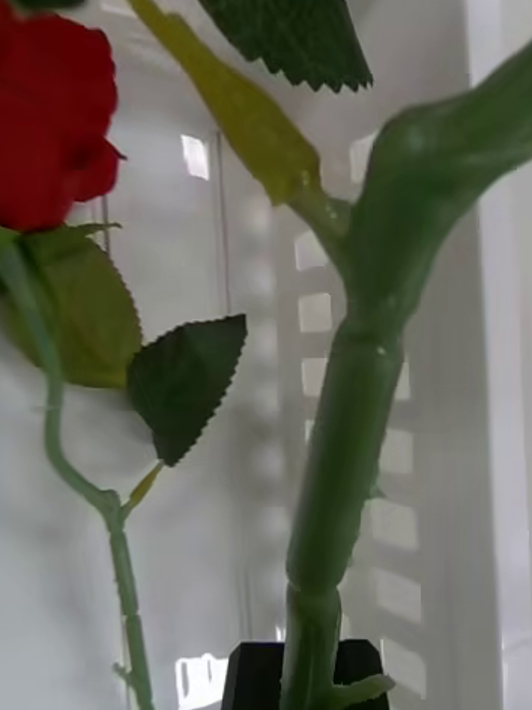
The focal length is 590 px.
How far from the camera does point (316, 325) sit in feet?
0.763

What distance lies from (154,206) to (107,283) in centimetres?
5.1

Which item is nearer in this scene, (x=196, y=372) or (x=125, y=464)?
(x=196, y=372)

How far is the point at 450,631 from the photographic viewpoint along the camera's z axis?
0.184 metres

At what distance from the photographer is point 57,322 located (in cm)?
18.0

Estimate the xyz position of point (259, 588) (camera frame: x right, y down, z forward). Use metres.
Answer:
(-0.003, 0.098, 0.245)

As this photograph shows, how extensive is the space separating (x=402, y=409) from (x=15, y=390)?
0.130 m

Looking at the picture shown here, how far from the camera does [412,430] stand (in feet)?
0.631

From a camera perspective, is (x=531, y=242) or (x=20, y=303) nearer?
(x=20, y=303)

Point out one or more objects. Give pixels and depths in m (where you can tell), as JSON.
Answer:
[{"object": "green stem", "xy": [347, 438]}, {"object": "red rose", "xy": [15, 107], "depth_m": 0.142}]

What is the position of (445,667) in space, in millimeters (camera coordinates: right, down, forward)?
(58, 101, 186)

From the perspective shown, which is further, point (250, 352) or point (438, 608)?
point (250, 352)

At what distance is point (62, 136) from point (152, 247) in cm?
7.6

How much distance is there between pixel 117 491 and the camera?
0.220 meters

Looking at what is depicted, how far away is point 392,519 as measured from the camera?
20.3 centimetres

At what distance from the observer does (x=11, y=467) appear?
0.661ft

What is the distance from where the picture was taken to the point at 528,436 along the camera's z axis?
1.077 ft

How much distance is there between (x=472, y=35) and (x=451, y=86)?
0.014 metres
